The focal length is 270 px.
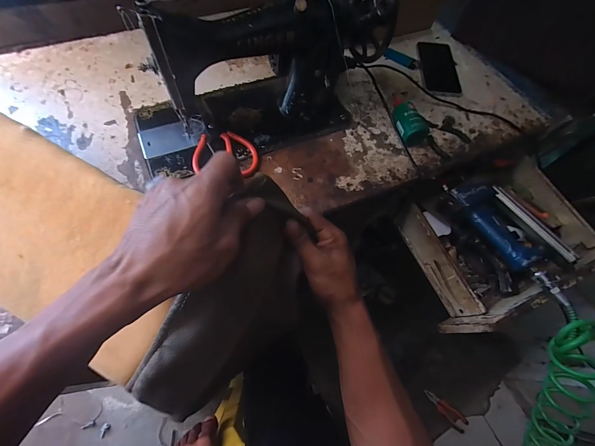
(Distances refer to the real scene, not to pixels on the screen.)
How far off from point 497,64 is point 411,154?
1.149 feet

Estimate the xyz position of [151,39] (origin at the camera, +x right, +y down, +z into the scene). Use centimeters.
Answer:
(-17.8, -22.4, 32.9)

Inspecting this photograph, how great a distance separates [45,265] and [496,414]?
53.31 inches

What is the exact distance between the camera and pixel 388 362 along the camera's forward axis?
30.9 cm

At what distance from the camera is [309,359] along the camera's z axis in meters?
0.550

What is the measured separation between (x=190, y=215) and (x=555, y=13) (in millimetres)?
762

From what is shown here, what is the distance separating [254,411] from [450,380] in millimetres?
907

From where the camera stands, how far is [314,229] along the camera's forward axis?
1.025ft

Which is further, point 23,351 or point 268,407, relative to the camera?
point 268,407

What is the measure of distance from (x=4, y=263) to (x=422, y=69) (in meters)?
0.753

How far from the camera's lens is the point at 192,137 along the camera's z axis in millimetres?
480

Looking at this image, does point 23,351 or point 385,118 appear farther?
point 385,118

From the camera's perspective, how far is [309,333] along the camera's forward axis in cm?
56.7

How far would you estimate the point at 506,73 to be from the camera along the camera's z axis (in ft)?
1.953

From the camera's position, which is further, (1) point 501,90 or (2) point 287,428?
(1) point 501,90

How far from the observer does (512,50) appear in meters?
0.578

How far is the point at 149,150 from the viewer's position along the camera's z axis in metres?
0.459

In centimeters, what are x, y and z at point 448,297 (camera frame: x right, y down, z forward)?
(29.1, 14.3, 52.1)

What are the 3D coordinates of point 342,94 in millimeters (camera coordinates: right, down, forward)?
(92, -262, 552)

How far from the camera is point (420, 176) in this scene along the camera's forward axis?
0.476 meters

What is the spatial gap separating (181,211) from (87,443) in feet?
3.594

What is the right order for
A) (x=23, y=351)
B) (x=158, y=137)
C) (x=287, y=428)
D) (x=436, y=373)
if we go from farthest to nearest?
(x=436, y=373), (x=158, y=137), (x=287, y=428), (x=23, y=351)

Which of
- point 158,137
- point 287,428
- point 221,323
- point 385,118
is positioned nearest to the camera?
point 221,323
